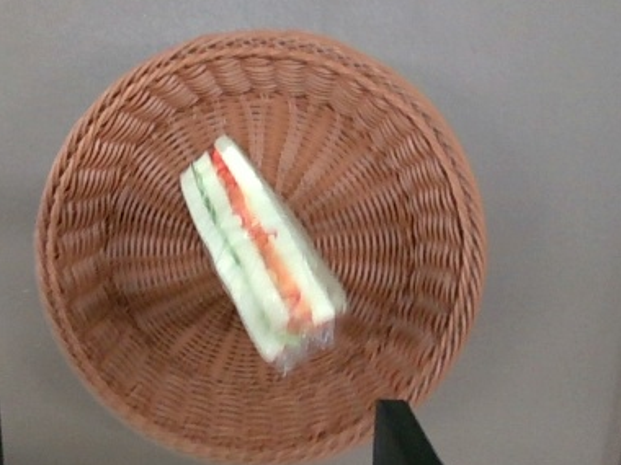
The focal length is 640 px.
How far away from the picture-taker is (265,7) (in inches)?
17.00

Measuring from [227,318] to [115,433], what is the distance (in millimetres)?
135

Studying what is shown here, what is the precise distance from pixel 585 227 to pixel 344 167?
0.610 ft

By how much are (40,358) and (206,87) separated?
245mm

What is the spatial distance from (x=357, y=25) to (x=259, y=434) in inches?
11.63

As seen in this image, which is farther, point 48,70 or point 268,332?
point 48,70

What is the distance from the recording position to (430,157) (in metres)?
0.413

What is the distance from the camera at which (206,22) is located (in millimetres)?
430

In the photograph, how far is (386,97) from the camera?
15.39 inches

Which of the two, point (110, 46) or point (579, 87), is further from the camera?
point (579, 87)

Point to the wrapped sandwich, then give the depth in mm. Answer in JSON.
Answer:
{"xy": [263, 252], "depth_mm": 367}

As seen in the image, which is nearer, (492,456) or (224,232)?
(224,232)

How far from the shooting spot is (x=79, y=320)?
1.388 feet

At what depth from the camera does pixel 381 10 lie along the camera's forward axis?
0.439 m

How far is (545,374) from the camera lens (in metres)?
0.506

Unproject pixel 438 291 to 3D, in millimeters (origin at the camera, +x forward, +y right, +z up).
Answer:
(442, 85, -39)

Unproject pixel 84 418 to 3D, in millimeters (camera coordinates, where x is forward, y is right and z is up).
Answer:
(483, -176, -145)

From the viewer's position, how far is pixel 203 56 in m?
0.379
